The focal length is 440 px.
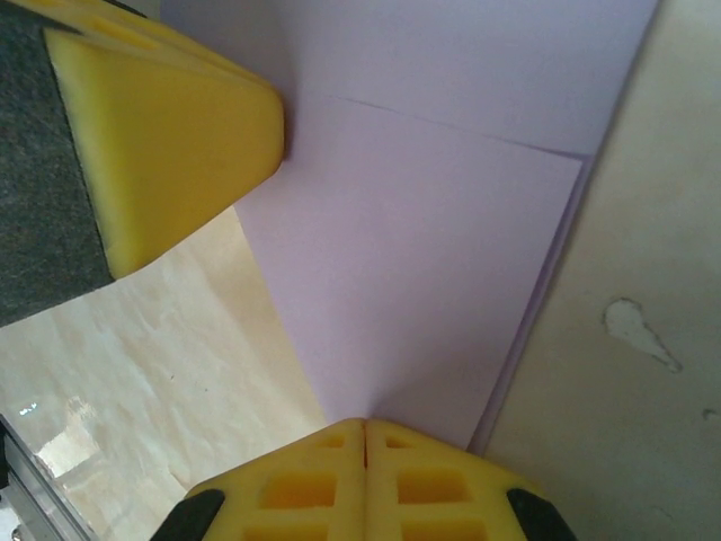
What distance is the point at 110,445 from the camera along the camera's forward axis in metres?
0.175

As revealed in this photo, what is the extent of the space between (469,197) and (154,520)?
0.171m

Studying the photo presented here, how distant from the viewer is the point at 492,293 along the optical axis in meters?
0.073

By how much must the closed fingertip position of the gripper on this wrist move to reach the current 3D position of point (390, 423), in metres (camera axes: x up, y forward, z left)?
(0.006, -0.006, -0.005)

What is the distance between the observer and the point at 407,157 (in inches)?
3.01

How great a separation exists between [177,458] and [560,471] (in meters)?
0.122

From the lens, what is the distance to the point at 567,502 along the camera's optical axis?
73 millimetres

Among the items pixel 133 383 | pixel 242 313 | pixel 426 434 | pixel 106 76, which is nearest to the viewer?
pixel 106 76

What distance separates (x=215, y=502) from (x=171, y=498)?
11.5 cm

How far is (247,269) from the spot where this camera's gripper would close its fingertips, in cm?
4.8

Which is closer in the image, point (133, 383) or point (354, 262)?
point (354, 262)

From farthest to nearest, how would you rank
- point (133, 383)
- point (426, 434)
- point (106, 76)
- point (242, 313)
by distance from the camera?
point (133, 383), point (242, 313), point (426, 434), point (106, 76)

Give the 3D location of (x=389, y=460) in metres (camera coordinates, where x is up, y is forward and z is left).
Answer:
(-0.030, 0.072, -0.005)

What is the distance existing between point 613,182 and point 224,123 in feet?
0.197

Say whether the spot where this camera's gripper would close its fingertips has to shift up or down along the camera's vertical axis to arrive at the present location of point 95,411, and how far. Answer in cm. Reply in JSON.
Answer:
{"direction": "down", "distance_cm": 2.0}

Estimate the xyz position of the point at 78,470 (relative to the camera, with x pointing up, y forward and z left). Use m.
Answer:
(-0.090, 0.202, 0.130)

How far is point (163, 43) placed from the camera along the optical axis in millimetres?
75

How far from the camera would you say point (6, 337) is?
22.1 centimetres

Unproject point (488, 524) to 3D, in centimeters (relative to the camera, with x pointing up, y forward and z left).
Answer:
(-3.2, 5.7, -1.6)

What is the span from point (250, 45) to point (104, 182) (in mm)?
47

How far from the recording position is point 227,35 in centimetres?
9.4

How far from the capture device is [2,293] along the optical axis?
0.066 meters

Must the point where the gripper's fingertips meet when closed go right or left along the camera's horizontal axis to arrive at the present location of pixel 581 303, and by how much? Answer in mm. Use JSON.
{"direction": "right", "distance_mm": 32}

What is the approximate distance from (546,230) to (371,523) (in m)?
0.048

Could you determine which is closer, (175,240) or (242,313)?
(175,240)

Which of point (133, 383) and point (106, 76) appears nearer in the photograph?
point (106, 76)

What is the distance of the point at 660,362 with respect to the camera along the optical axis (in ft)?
0.201
